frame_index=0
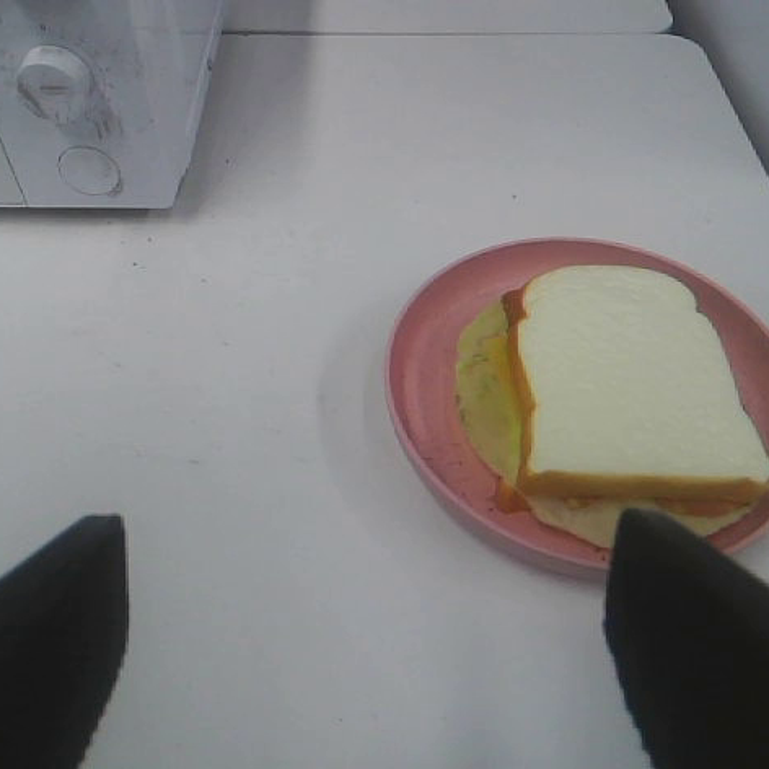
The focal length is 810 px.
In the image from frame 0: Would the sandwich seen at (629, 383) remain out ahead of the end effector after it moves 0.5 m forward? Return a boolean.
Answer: false
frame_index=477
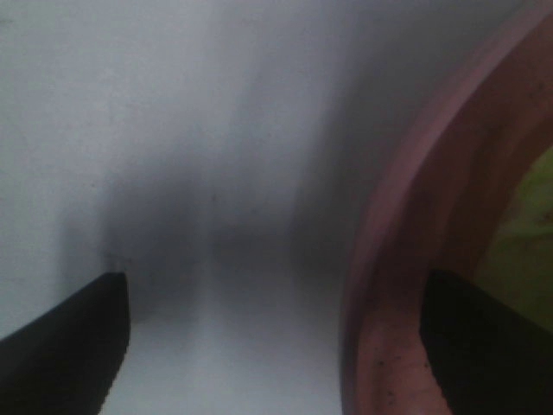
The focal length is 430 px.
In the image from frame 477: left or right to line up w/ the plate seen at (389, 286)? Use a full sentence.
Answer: Relative to the end effector, the plate seen at (389, 286) falls on the right.
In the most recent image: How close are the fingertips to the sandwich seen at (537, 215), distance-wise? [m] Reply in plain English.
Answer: Distance from the fingertips to the sandwich seen at (537, 215): 0.072 m.
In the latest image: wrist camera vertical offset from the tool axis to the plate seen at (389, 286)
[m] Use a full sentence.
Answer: The TCP, moving up or down in the tool frame to center on the plate seen at (389, 286), needs to go 0.005 m up.
